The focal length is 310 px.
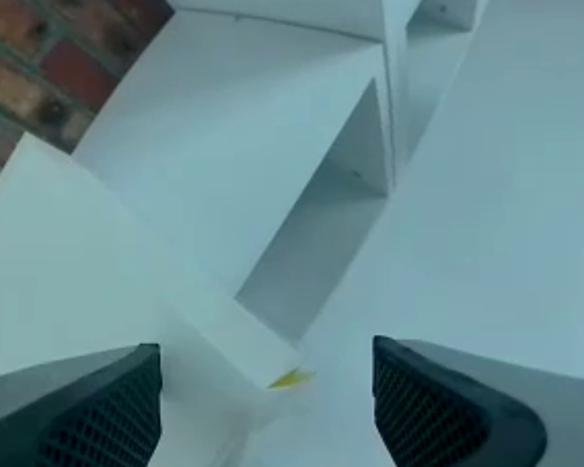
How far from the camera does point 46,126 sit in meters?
0.274

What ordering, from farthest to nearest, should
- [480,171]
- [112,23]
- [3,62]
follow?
[480,171] → [112,23] → [3,62]

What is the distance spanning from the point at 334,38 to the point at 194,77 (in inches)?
4.47

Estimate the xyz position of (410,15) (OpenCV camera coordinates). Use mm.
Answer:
(88, -151, 184)

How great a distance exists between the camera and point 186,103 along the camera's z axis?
21.6 cm

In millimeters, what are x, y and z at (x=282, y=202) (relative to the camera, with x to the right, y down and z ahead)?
(-5, -18, 178)

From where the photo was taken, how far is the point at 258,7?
0.200 meters

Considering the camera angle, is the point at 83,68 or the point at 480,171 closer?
the point at 83,68

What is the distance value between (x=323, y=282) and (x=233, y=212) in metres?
0.268

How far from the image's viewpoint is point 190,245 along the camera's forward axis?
188 millimetres

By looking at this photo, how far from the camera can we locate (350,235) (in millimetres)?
429

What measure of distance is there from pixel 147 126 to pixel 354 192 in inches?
11.66

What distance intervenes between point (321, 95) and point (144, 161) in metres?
0.139

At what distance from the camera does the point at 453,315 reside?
1.309ft

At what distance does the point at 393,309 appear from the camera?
0.410 meters

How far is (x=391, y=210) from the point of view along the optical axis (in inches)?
16.94

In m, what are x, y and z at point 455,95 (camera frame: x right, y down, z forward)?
(0.283, -0.225, 0.472)

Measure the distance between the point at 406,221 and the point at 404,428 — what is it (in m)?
0.381

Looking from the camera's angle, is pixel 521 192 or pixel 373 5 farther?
pixel 521 192

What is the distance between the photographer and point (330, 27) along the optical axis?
0.186m

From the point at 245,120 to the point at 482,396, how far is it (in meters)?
0.189

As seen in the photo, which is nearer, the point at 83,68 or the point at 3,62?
the point at 3,62

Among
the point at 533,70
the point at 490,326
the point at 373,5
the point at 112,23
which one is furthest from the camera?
the point at 533,70
